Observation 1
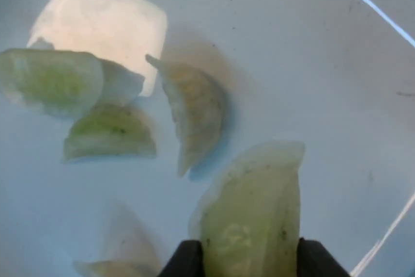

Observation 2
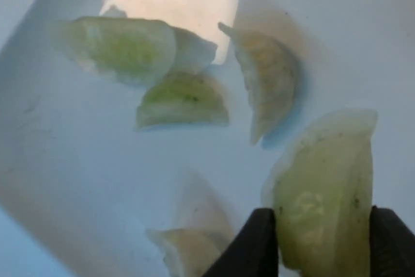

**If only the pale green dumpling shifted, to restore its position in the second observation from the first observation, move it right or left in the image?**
Right.

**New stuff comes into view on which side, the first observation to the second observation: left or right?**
Left.

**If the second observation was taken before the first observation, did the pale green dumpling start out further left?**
No.

